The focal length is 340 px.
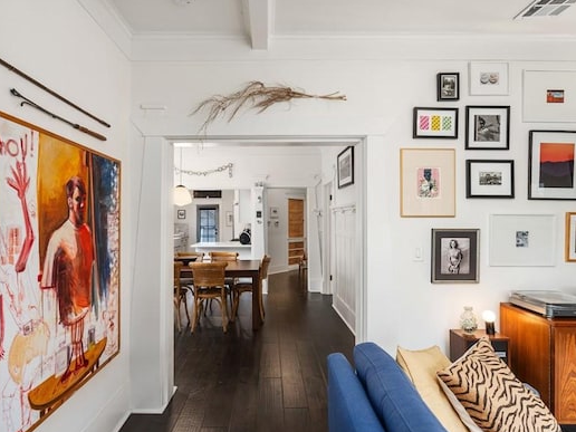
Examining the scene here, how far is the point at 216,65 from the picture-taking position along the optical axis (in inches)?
98.5

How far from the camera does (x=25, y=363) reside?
4.35 feet

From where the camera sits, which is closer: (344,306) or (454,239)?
(454,239)

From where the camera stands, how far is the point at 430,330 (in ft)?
8.33

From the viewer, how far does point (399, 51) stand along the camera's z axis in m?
2.53

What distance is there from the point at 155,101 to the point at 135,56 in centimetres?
35

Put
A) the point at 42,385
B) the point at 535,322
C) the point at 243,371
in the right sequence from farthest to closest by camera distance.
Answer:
the point at 243,371, the point at 535,322, the point at 42,385

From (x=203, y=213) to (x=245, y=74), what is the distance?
836cm

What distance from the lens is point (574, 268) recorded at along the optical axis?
2573 mm

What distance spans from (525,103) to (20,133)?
3110mm

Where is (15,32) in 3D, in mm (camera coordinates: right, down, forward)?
(-1122, -752, 1348)

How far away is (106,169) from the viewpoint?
2.06m

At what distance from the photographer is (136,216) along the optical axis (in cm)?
247

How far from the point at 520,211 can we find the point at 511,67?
1.07m

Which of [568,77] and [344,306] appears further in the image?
[344,306]

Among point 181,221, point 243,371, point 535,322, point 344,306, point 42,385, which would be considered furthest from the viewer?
point 181,221

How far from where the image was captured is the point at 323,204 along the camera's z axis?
6425 millimetres

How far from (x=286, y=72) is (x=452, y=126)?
4.23ft

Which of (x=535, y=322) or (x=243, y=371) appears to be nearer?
(x=535, y=322)

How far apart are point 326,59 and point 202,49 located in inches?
36.2

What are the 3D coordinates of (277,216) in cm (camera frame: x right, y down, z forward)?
(-28, 0, 874)

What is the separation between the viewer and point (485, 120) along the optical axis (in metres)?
2.53

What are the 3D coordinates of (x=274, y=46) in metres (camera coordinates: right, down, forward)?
(-0.11, -1.25, 2.50)
